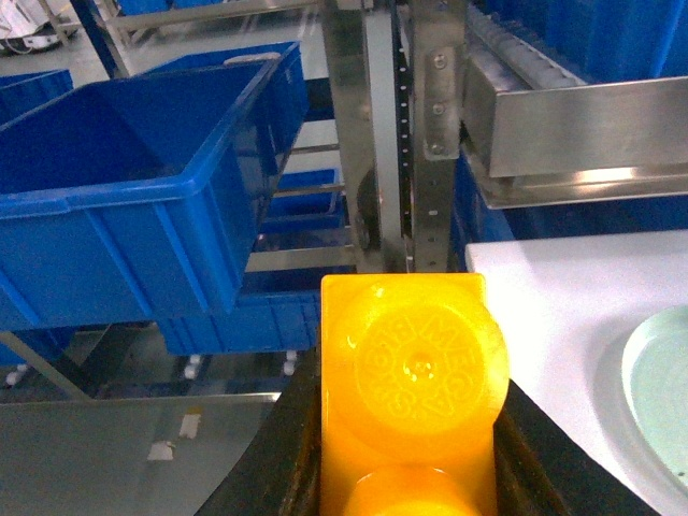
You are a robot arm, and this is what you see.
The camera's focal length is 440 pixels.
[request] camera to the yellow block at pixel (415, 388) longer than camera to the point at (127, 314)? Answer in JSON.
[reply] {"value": false}
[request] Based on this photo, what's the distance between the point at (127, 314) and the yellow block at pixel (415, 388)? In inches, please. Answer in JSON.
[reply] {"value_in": 19.0}
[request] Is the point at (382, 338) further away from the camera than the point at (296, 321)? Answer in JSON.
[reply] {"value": false}
